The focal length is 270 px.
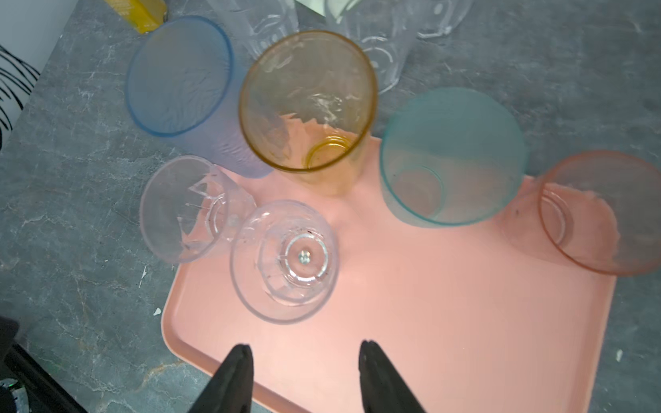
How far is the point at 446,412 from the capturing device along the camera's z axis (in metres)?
0.250

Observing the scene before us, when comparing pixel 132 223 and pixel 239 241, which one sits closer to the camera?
pixel 239 241

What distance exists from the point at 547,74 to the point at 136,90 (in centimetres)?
36.6

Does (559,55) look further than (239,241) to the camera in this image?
Yes

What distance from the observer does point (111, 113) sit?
1.138ft

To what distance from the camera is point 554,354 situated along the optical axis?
9.69 inches

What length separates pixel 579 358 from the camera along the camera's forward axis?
24.2cm

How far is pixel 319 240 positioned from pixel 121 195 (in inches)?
10.61

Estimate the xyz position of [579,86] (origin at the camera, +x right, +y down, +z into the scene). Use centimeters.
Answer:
(23.3, -10.7, 27.8)

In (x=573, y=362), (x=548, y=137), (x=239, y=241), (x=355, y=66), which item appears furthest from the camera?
(x=548, y=137)

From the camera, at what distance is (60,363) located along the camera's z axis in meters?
0.304

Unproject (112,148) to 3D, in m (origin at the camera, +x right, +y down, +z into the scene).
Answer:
(-0.300, -0.074, 0.338)

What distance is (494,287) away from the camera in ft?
0.848

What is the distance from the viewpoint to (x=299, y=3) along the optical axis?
32.8 cm

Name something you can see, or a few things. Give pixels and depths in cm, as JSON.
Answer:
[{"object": "tray", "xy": [448, 317], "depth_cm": 26.0}]

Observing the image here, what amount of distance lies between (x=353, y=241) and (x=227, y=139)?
0.154 m

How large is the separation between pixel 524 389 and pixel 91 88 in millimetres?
606

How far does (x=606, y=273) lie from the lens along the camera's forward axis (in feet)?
0.599
